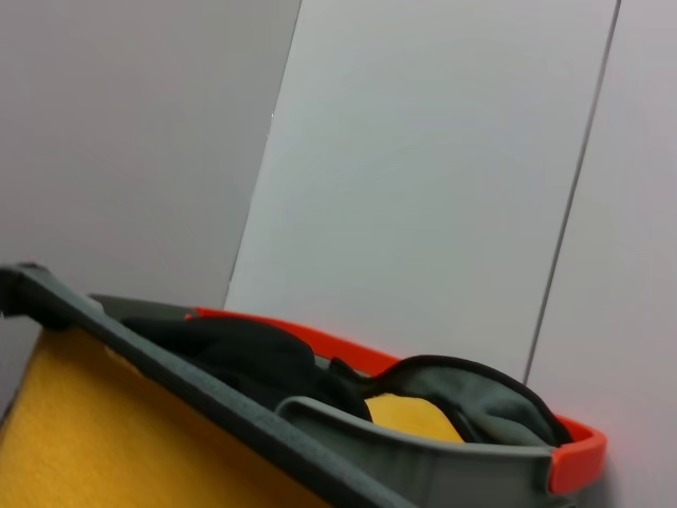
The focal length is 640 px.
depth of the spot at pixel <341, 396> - 15.5 inches
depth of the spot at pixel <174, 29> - 27.2 inches
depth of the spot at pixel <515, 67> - 22.7 inches
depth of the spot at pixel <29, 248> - 25.3 inches
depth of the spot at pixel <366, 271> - 25.6 inches
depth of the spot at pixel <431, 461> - 11.6 inches
